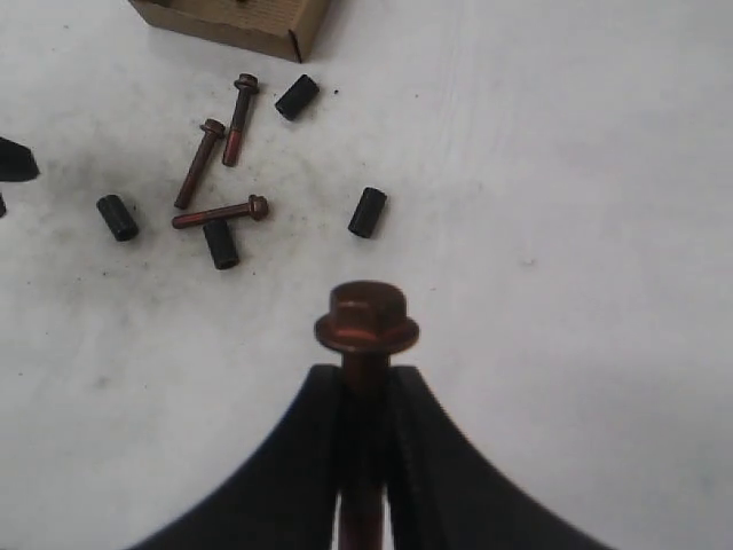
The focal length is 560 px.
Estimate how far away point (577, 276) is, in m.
0.381
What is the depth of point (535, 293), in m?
0.382
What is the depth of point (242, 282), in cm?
41.3
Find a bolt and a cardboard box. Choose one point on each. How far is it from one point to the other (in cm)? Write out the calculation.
Bolt: at (247, 85), depth ≈ 44.1 cm
Cardboard box: at (276, 28), depth ≈ 46.5 cm
Difference across the image ≈ 5.7 cm
Depth difference = 46.5 - 44.1 = 2.4 cm
Distance = √(difference across the image² + depth difference²) = √(5.7² + 2.4²) = 6.2 cm
